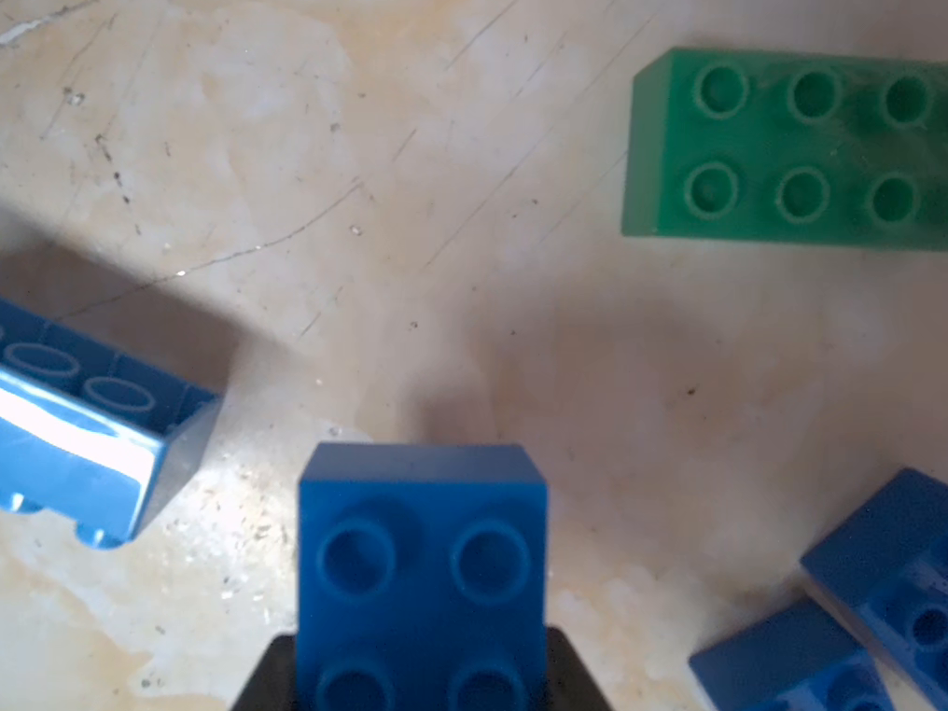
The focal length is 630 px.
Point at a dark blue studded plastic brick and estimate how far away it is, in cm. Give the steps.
Pixel: (420, 523)
Opposite edges: (297, 668), (545, 671)
Size in the image = √((545 − 297)² + (671 − 668)²) = 248 px
Physical size ≈ 3.0 cm
Depth = focal length × physical size ÷ size in the image = 630 × 3.0 ÷ 248 = 7.6 cm
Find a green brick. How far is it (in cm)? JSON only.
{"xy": [825, 150], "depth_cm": 11.5}
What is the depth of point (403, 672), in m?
0.075
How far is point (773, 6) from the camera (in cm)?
13.1
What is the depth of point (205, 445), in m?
0.137
